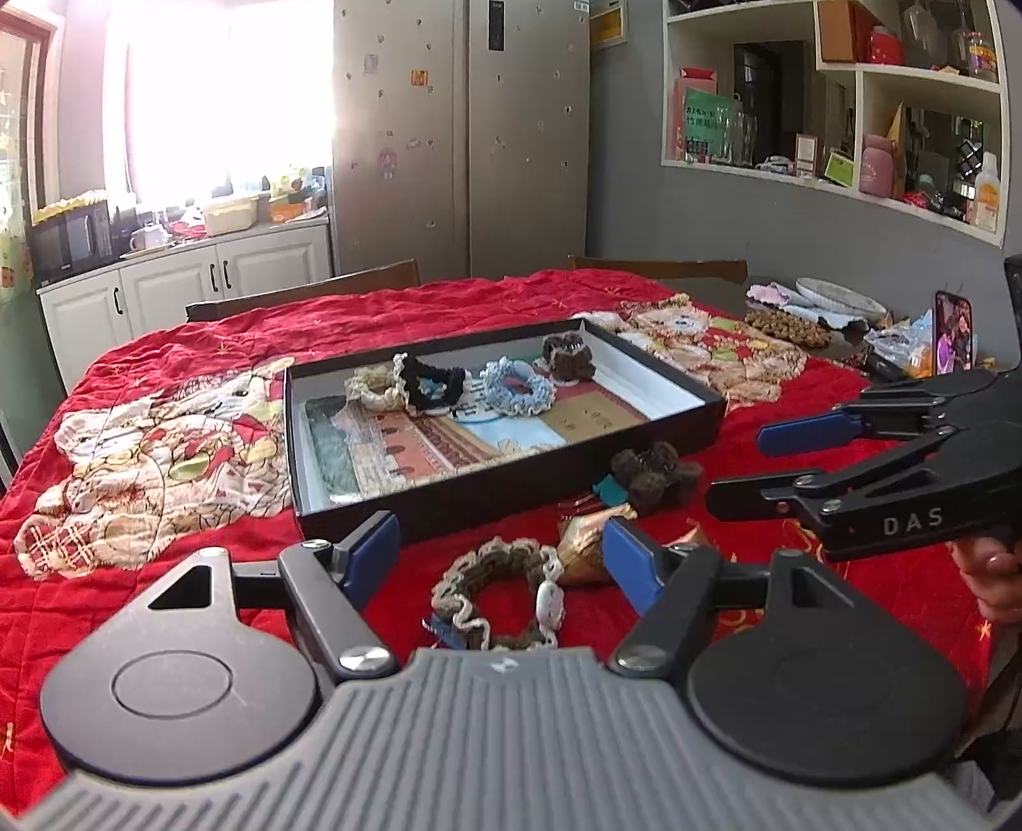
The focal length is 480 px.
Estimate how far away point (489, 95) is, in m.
1.335
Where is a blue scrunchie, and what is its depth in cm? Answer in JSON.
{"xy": [502, 399], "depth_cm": 39.6}
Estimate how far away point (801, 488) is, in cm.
14.4
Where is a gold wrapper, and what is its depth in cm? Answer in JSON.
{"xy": [580, 549], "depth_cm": 23.2}
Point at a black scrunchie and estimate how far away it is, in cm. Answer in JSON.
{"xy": [413, 371], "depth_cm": 38.3}
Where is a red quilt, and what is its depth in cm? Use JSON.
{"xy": [154, 358], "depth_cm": 51.4}
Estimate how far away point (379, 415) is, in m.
0.391
